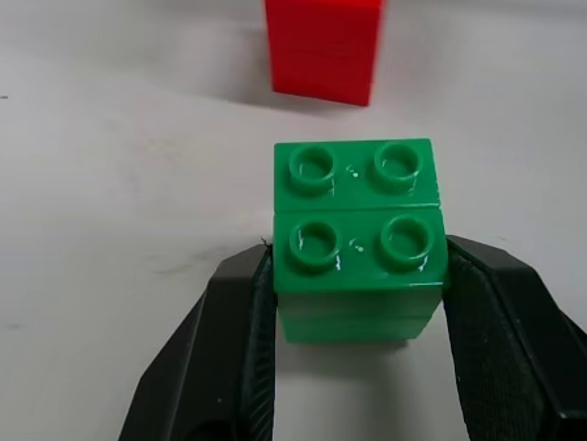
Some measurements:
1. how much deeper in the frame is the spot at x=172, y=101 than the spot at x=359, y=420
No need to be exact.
6 centimetres
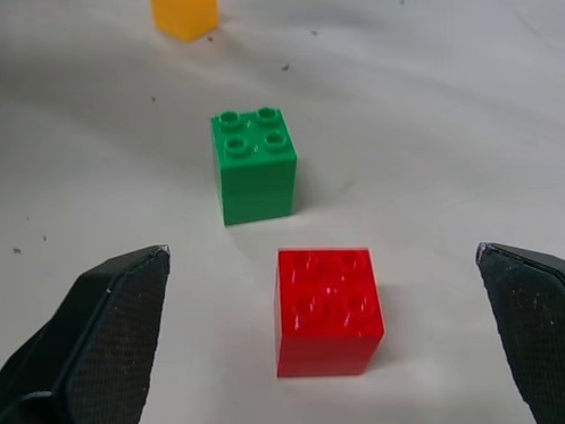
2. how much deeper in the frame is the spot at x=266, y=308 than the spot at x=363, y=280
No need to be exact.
3 centimetres
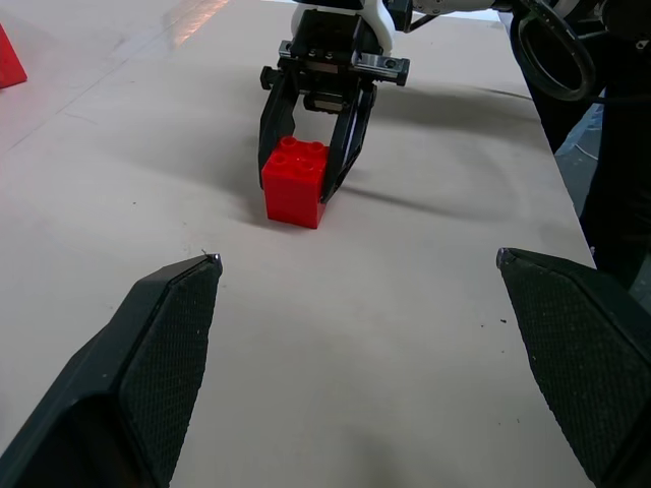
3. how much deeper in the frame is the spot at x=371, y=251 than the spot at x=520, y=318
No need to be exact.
13 centimetres
